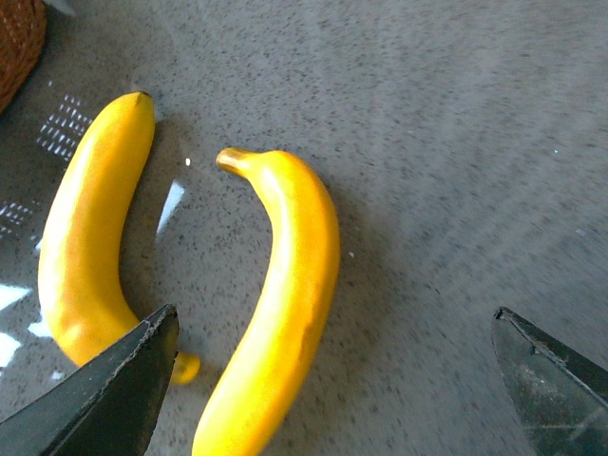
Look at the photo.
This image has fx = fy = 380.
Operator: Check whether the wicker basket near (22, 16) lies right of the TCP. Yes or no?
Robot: No
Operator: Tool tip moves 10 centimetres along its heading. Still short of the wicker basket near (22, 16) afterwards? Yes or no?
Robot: Yes
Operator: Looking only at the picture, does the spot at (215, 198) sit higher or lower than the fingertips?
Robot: Higher
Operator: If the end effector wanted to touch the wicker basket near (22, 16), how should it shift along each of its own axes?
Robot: Left: 23.1 centimetres / up: 6.9 centimetres / forward: 26.5 centimetres
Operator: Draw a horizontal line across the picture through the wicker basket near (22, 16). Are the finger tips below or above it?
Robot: Below
